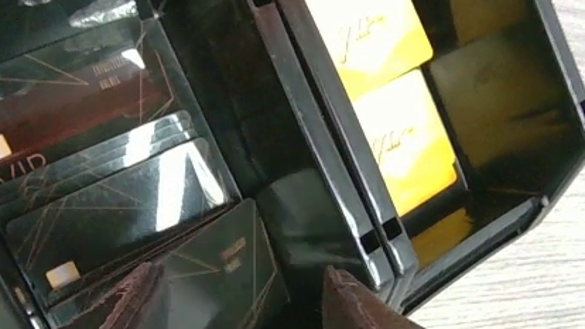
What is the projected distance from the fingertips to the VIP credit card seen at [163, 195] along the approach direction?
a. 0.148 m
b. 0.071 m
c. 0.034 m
b.

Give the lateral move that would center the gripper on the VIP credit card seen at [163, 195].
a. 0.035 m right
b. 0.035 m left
b.

